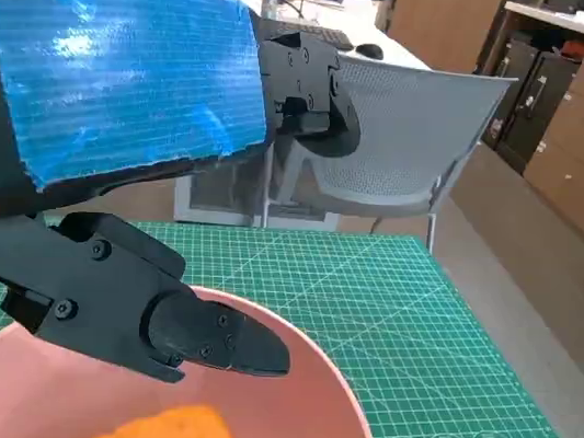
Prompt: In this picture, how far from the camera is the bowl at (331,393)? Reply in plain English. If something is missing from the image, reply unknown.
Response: In camera coordinates, the bowl at (331,393) has a depth of 8.3 in.

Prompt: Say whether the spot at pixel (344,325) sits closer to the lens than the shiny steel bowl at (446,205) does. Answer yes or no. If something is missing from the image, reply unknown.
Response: unknown

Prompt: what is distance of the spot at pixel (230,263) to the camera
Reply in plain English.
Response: Along the camera's viewing axis, the spot at pixel (230,263) is 16.5 in out.

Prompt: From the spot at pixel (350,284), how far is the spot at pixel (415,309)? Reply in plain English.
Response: The distance of the spot at pixel (350,284) from the spot at pixel (415,309) is about 2.6 in.

